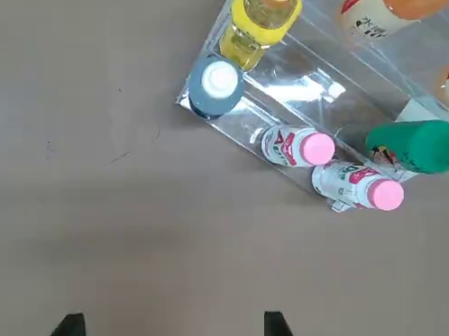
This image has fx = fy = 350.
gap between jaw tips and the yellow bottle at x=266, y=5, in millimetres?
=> ~276 mm
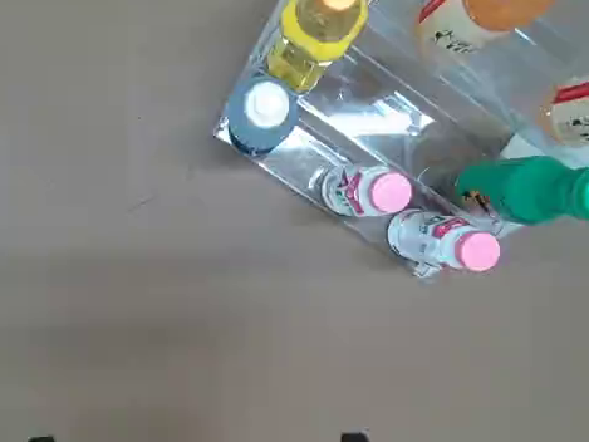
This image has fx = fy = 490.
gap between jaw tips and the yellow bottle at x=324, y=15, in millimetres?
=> ~317 mm
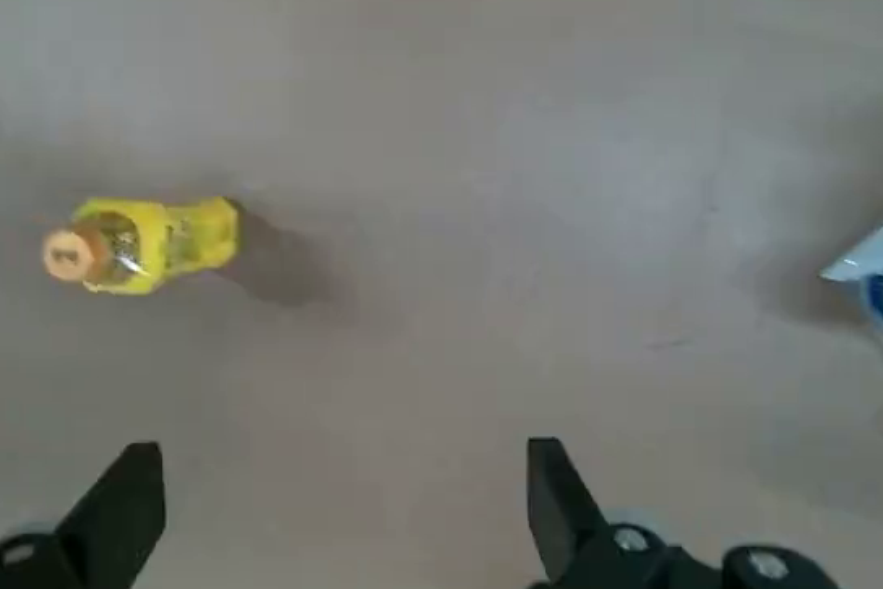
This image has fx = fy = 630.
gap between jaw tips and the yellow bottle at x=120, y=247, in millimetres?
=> ~270 mm
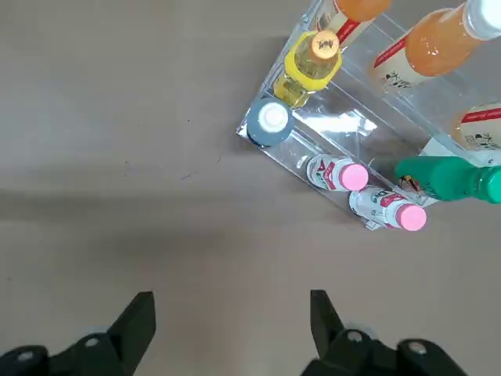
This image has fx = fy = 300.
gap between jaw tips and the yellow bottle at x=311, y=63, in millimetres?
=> ~269 mm
